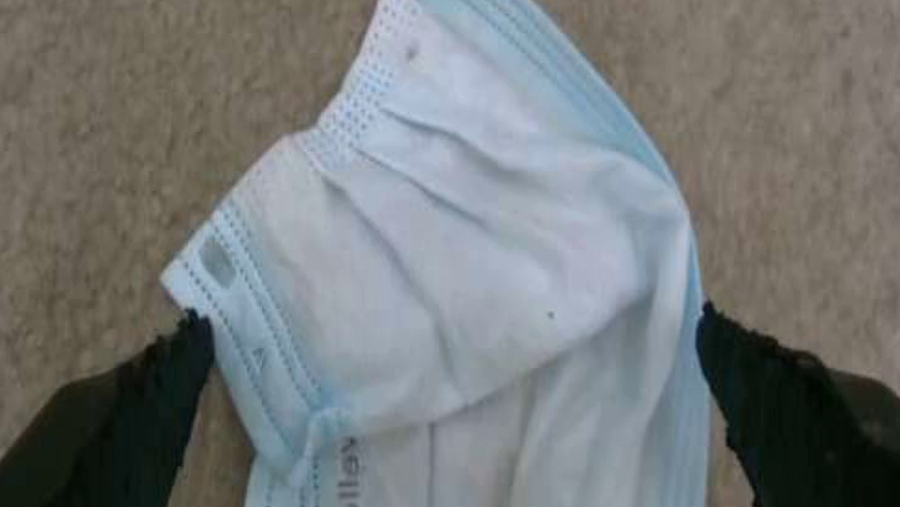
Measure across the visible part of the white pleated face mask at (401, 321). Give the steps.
Real span ≈ 10.6 cm
Opposite edges: (216, 334), (700, 302)
Span in pixels = √((700 - 216)² + (334 - 302)²) = 485 px
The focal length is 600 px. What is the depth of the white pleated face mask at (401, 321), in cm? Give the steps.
Depth = focal length · real span / span in pixels = 600 · 10.6 / 485 = 13.1 cm
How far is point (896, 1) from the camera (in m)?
0.18
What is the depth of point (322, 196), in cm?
12.7
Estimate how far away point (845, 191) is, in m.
0.17
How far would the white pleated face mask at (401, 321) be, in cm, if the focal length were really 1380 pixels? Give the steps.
Depth = focal length · real span / span in pixels = 1380 · 10.6 / 485 = 30.2 cm
